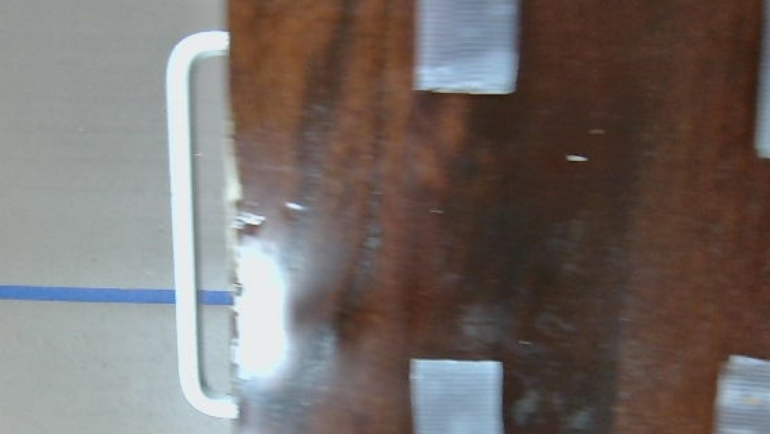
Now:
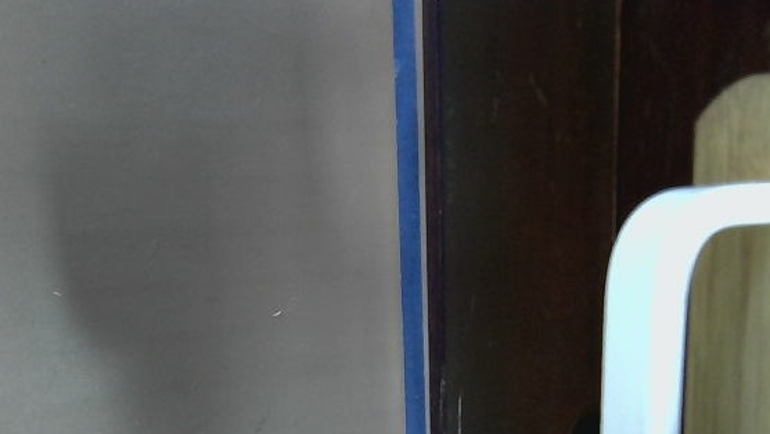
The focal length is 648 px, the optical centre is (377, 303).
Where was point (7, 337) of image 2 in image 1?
[23, 140]
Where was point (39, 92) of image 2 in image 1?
out of view
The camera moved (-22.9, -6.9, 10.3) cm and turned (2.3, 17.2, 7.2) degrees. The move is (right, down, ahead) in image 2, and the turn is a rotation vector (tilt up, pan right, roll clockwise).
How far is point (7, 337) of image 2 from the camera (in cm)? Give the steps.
Same point in image 1: (23, 140)
Lens distortion: small
Corrected for the turn = (23, 140) rotated by (-2.3, -17.2, -7.2) degrees = (-308, 200)
Shift in x = -308 − 7 = -315 px
Pixels from centre = -308 − 377 = -685 px
Depth = (focal length × move right − pixels from centre × move ahead) / shift = (648 × (-22.9) − (-685) × 10.3) / (-315) = (-14839.2 − (-7055.5)) / (-315) = -7783.7 / (-315) = 24.7 cm
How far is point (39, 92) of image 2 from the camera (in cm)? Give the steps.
Same point in image 1: out of view, so can't triangulate
Depth by eye ≈ 23.7 cm
